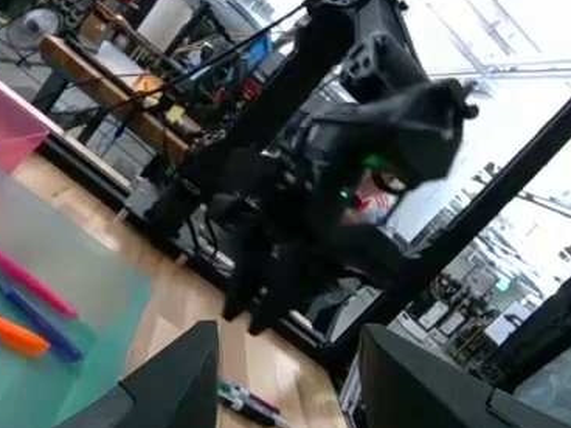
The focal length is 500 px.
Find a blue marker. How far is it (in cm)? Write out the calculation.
Pixel: (61, 348)
Opposite edges: (0, 284), (76, 360)
Apparent size = √((76 - 0)² + (360 - 284)²) = 107 px
True size ≈ 8.6 cm
Depth = focal length × true size / apparent size = 500 × 8.6 / 107 = 40.2 cm
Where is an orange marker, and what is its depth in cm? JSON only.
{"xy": [27, 343], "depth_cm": 36.5}
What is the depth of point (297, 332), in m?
0.837
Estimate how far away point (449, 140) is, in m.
0.359
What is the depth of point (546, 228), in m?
4.413
